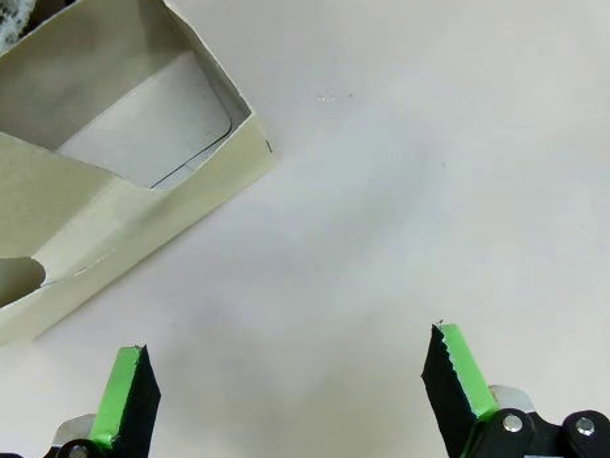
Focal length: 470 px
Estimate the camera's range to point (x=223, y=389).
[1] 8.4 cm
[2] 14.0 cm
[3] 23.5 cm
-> [3]
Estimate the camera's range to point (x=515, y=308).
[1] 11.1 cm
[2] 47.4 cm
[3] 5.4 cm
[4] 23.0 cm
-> [4]
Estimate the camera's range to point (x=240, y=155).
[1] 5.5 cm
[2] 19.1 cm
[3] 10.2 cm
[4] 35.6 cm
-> [2]
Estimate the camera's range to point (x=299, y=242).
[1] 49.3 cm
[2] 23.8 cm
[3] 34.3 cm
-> [2]
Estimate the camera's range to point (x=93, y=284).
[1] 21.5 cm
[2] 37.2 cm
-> [1]
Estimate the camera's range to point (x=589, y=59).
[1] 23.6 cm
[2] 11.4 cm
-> [1]
